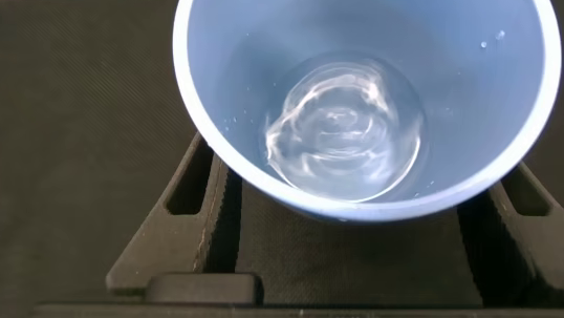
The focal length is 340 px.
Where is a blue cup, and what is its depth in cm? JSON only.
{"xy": [421, 14], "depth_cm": 11.5}
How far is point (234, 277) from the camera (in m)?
0.067
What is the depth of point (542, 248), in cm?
7.2
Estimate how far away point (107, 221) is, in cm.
19.0
